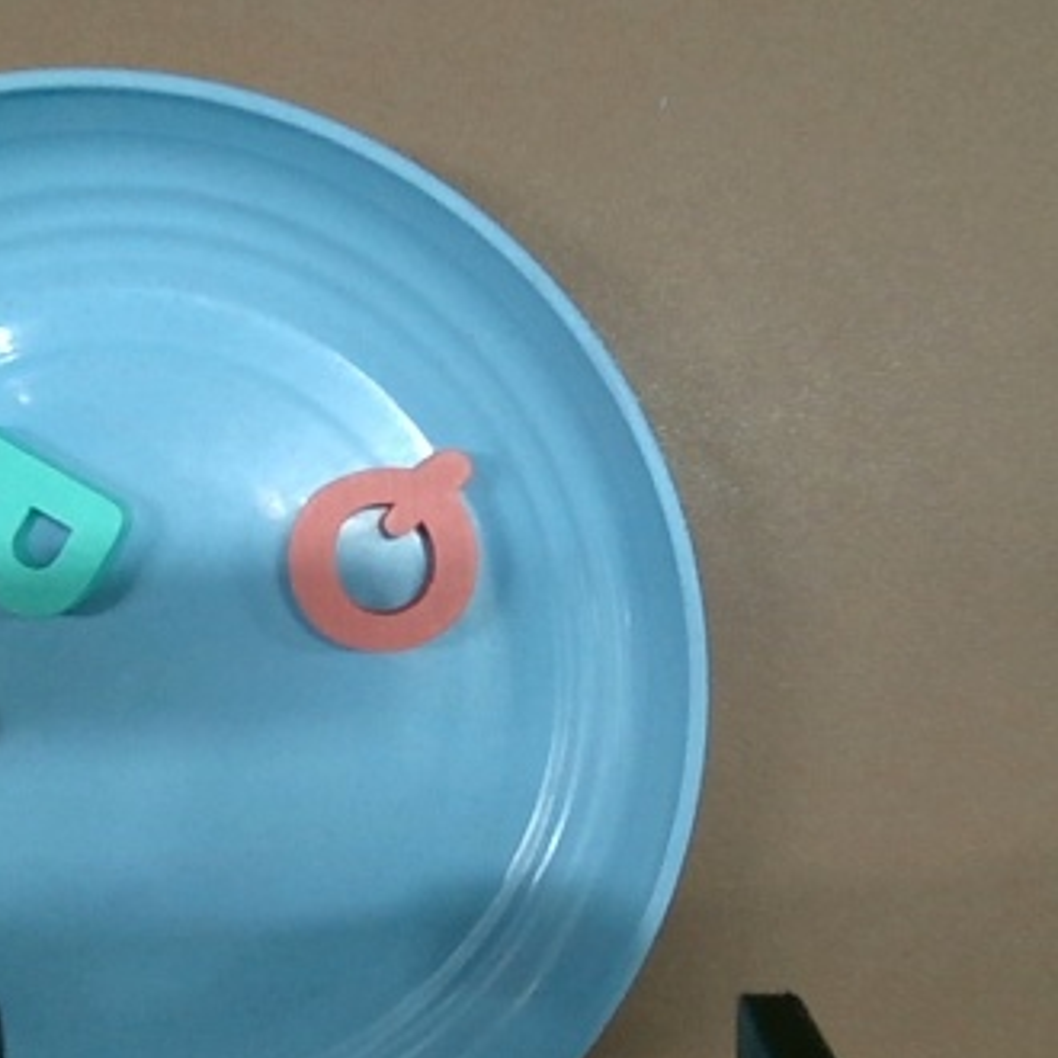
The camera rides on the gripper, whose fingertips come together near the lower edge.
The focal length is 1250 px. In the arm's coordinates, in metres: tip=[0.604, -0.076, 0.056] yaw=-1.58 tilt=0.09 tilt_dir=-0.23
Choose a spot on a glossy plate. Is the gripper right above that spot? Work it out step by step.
Glossy plate: at (482, 1040)
Going straight down, the gripper lands at: (385, 892)
Error right in the picture ≈ 0.016 m
Error up in the picture ≈ -0.022 m
Picture right, in the arm's axes = (cos(yaw), sin(yaw)) = (cos(-1.58), sin(-1.58)) = (-0.009, -1.000)
Picture up, in the arm's axes = (-sin(yaw), cos(yaw)) = (1.000, -0.009)
Move = error right × picture right + error up × picture up = 0.016 × (-0.009, -1.000) + (-0.022) × (1.000, -0.009) = (-0.022, -0.016) m
Target = tip + move = (0.604, -0.076) + (-0.022, -0.016) = (0.582, -0.092) m
Length of the move = √((-0.022)² + (-0.016)²) = 0.027 m
Lined up (within 0.02 m)? 0.027 ≥ 0.02, so no
